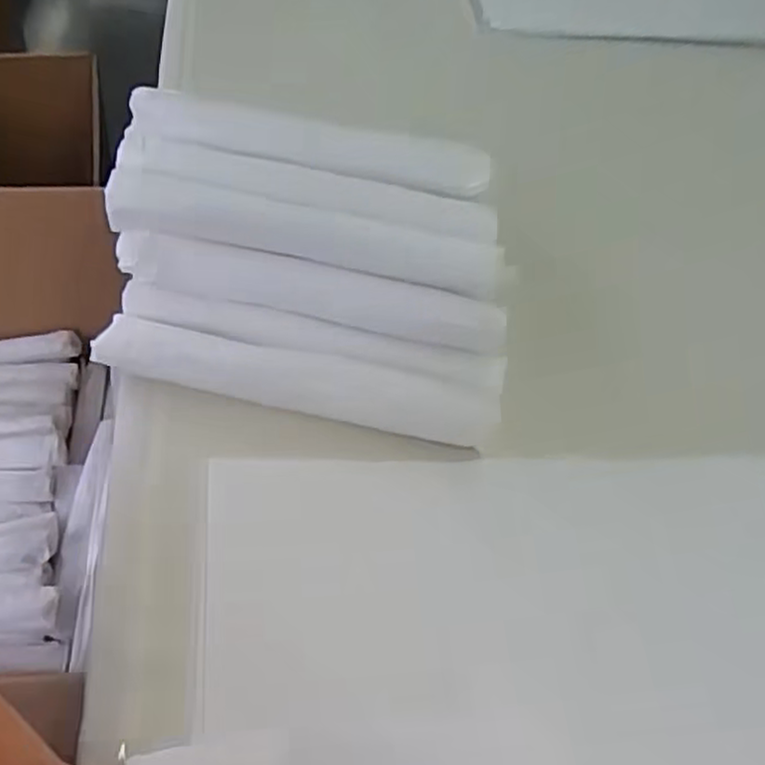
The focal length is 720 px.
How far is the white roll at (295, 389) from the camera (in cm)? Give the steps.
Edges: (92, 340), (497, 426)
True size ~ 31.5 cm
Size in pixels = sqrt((497 - 92)**2 + (426 - 340)**2) = 414 px
Depth = focal length * true size / size in pixels = 720 * 31.5 / 414 = 54.8 cm
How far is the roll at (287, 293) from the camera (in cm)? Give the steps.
Edges: (115, 249), (505, 332)
True size ~ 30.8 cm
Size in pixels = sqrt((505 - 115)**2 + (332 - 249)**2) = 399 px
Depth = focal length * true size / size in pixels = 720 * 30.8 / 399 = 55.6 cm
